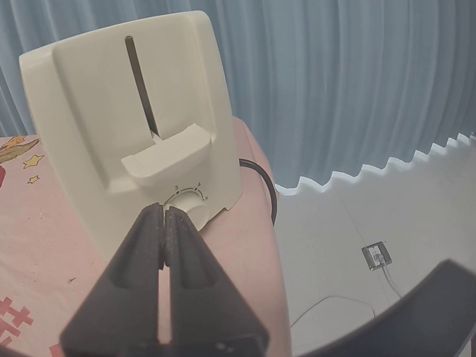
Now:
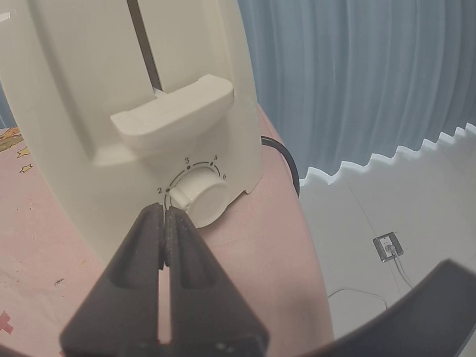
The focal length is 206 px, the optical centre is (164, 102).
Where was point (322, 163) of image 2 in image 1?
[313, 173]
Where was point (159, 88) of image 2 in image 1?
[156, 132]
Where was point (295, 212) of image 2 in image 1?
[266, 226]
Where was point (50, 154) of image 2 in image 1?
[76, 184]
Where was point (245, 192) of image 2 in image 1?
[225, 209]
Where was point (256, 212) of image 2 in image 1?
[233, 225]
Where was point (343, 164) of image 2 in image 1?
[334, 174]
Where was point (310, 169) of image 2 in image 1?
[302, 179]
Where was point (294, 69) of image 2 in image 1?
[287, 83]
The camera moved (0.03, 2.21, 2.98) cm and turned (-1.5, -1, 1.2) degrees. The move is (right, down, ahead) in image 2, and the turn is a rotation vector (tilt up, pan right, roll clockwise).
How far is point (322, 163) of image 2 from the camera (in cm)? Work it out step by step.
Same point in image 1: (313, 173)
Lens distortion: too large to triangulate
Depth ~ 88.3 cm
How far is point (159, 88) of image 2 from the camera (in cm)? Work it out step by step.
Same point in image 1: (156, 132)
Lens distortion: small
Without the rotation = (156, 132) rotated by (1.5, 1, -1.2) degrees = (160, 127)
Shift in y = 127 - 88 = 39 px
Pixels from centre = 127 - 102 = 25 px
Depth = (focal length * move down - pixels from centre * move ahead) / shift = (206 * 2.21 - 25 * 2.98) / 39 = (455.26 - 74.5) / 39 = 380.76 / 39 = 9.8 cm
